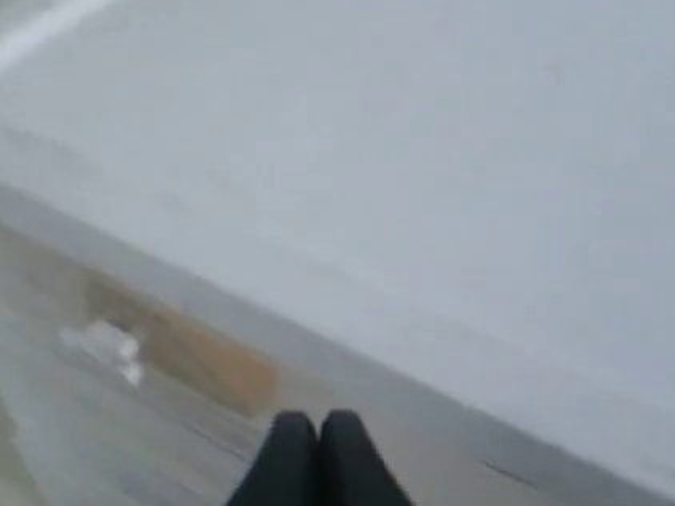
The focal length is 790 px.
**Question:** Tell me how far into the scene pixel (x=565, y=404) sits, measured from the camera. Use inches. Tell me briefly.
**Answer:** The z-distance from the camera to pixel (x=565, y=404) is 6.1 inches.

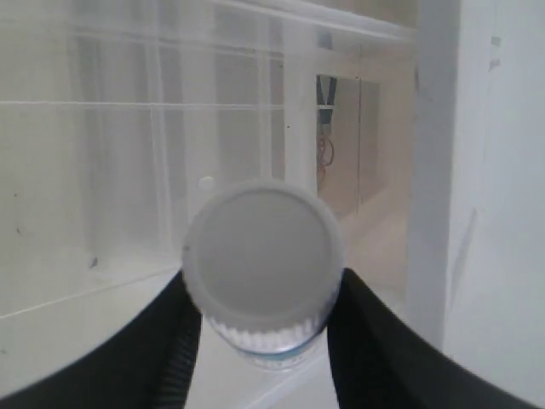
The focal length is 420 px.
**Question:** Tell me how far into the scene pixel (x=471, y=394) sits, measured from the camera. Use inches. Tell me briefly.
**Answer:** The z-distance from the camera to pixel (x=471, y=394) is 2.5 inches.

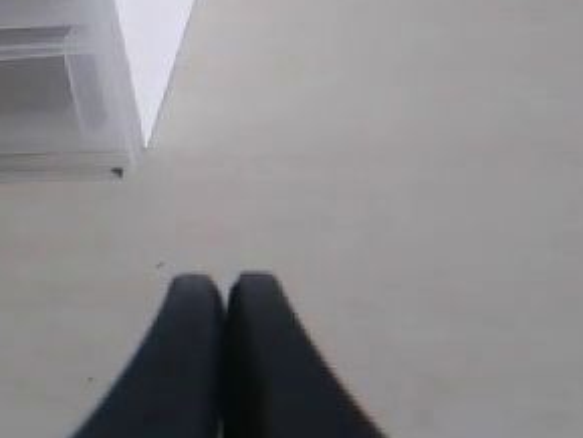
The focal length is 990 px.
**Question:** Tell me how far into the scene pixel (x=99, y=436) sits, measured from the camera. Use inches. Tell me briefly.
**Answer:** The z-distance from the camera to pixel (x=99, y=436) is 3.2 inches.

